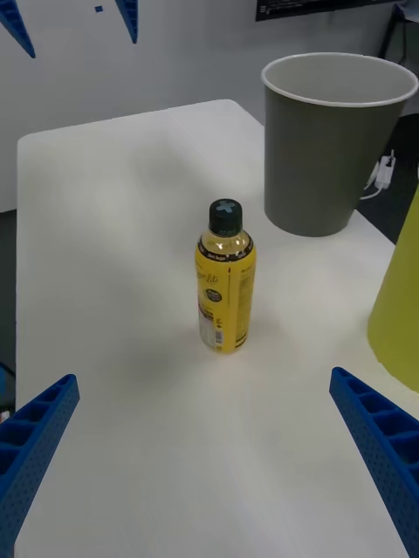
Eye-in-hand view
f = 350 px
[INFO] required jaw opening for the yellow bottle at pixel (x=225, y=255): 5.7 cm
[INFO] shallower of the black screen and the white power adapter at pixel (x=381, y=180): the black screen
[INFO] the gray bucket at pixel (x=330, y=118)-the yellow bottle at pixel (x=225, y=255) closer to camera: the yellow bottle
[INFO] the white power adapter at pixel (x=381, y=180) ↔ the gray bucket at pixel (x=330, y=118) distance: 177.2 cm
